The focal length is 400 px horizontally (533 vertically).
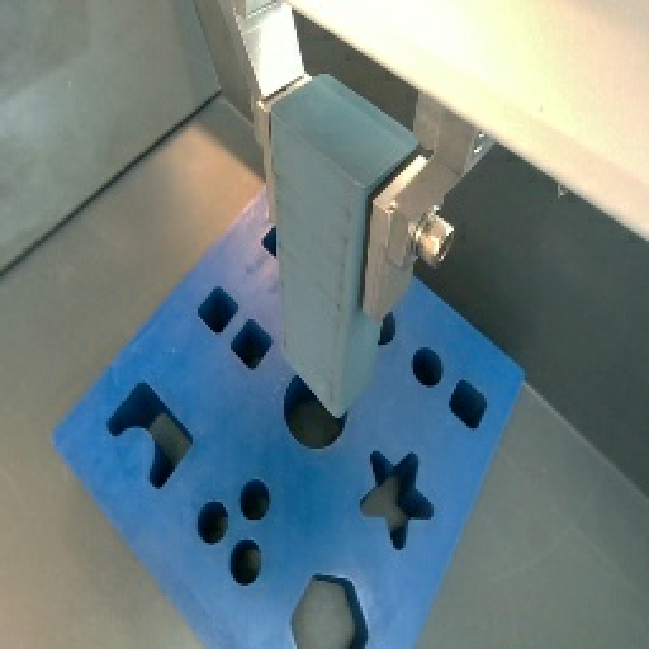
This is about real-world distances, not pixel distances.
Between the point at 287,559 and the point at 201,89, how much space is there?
36.6 centimetres

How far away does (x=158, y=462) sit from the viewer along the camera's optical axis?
0.254 metres

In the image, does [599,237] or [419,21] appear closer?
[419,21]

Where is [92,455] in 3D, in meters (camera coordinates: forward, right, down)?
(0.244, -0.139, 0.061)

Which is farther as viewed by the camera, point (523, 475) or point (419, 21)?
point (523, 475)

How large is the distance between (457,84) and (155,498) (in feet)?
0.764

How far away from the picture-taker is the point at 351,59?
328 millimetres

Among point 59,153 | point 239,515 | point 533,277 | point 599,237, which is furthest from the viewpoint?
point 59,153

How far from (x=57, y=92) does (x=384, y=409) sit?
35.2cm

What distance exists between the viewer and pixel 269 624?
0.217 meters

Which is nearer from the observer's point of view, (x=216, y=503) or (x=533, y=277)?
(x=216, y=503)

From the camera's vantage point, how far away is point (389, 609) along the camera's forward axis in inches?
8.82

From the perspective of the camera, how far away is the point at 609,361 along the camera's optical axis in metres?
0.288

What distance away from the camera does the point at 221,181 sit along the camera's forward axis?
39.4 cm

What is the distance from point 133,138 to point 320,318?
327 millimetres

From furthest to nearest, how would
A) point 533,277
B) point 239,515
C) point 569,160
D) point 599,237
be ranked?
point 533,277 > point 599,237 > point 239,515 > point 569,160

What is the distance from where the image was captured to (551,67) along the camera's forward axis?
6.7cm

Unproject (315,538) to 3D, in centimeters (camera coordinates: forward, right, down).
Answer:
(23.5, -0.1, 9.6)

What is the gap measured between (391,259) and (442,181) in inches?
0.85

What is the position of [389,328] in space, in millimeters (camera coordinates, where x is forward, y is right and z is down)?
(307, 56, 2)

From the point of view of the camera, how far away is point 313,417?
309mm

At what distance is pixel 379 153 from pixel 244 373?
0.588 feet

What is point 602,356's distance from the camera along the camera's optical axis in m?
0.290
